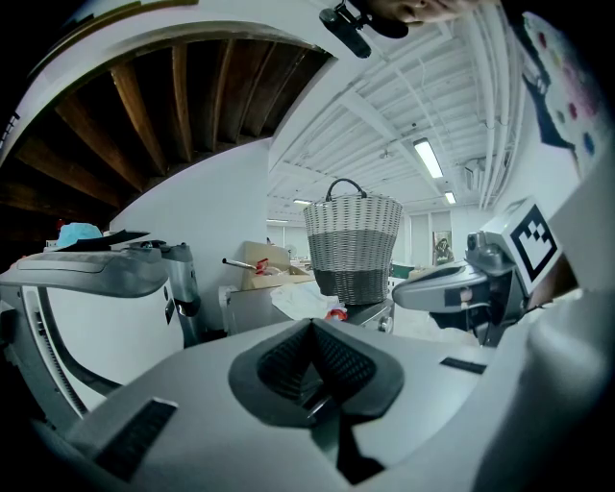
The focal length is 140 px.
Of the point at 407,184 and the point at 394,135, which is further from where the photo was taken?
the point at 407,184

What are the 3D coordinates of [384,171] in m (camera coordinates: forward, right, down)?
(2.627, 1.631, -1.545)

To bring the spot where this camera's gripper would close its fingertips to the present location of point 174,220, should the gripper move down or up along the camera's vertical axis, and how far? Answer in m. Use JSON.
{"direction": "up", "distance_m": 0.297}

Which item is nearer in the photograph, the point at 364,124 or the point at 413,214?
the point at 364,124

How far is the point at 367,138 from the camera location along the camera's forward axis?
177.5cm

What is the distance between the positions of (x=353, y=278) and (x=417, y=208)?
554.5cm

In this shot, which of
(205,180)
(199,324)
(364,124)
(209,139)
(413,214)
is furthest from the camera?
(413,214)

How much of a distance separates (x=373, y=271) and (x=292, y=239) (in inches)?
185.26

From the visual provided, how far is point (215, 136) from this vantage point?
1.05 metres

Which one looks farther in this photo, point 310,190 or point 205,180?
point 310,190

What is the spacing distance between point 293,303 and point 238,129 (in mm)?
1685

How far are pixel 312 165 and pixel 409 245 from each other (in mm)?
4426

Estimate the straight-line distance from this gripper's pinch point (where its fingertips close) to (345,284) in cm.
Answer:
45.2

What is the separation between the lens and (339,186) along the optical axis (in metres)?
3.46

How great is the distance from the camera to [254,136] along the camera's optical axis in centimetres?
149.6

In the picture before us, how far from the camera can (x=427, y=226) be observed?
427.6cm

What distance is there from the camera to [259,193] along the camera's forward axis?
1709 mm

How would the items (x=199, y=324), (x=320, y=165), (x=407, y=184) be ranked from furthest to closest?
(x=407, y=184) → (x=320, y=165) → (x=199, y=324)

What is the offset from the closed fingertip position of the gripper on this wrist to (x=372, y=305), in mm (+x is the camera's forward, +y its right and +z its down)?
(393, 242, 178)

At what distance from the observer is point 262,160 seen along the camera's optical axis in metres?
1.69

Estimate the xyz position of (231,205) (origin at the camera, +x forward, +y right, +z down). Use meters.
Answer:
(1.490, -0.858, -0.450)

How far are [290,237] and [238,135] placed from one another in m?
3.93

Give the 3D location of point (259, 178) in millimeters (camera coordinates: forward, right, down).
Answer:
(1690, -600, -849)

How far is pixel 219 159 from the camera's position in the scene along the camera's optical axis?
52.90 inches

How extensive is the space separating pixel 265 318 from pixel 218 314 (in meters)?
1.45

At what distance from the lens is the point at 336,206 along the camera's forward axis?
0.50m

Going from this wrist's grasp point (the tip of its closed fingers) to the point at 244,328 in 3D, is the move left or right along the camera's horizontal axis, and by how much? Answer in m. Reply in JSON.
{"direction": "left", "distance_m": 0.188}
